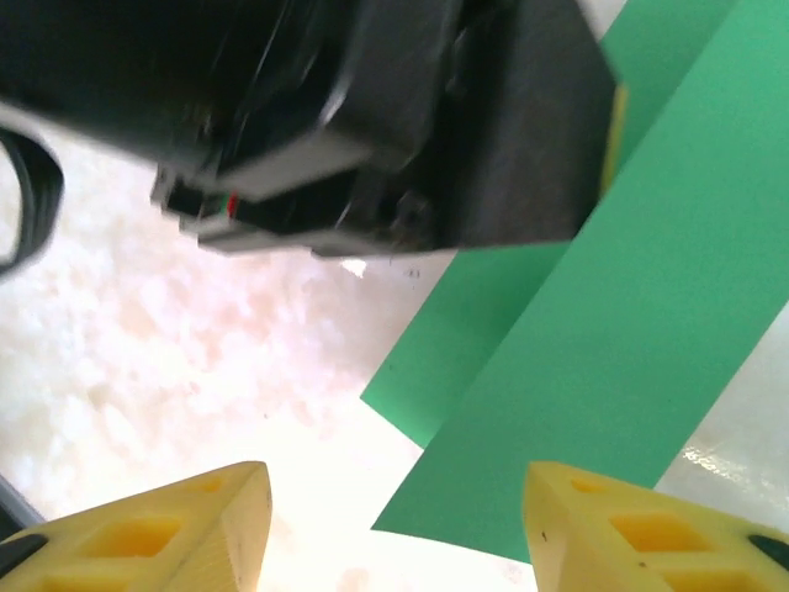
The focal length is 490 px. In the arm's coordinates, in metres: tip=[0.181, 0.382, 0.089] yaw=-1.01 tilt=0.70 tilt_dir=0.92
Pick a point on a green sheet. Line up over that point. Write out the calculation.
Green sheet: pixel (658, 301)
Where the gripper would land: (408, 478)
Error right in the picture: about 0.053 m
Error up in the picture: about 0.038 m
Picture right, in the arm's axes = (cos(yaw), sin(yaw)) = (cos(-1.01), sin(-1.01)) = (0.532, -0.847)
Picture up, in the arm's axes = (-sin(yaw), cos(yaw)) = (0.847, 0.532)
Move = error right * picture right + error up * picture up = 0.053 * (0.532, -0.847) + 0.038 * (0.847, 0.532) = (0.060, -0.025) m
New position = tip + move = (0.181, 0.382) + (0.060, -0.025) = (0.241, 0.357) m
Length of the move = sqrt(0.060^2 + (-0.025)^2) = 0.065 m
Lined up before moving (within 0.02 m)? 0.065 >= 0.02, so no
